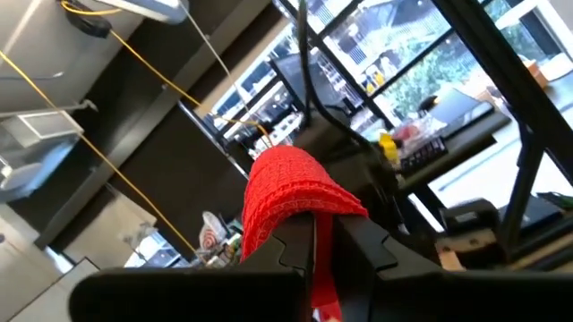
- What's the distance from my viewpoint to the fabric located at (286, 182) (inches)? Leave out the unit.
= 3.8
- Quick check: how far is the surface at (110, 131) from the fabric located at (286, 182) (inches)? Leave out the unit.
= 165.9
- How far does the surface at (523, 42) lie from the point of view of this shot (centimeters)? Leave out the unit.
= 272.4
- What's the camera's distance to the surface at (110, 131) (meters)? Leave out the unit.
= 3.630
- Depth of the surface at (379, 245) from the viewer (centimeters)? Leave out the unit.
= 6.8
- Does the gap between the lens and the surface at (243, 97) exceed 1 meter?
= Yes.
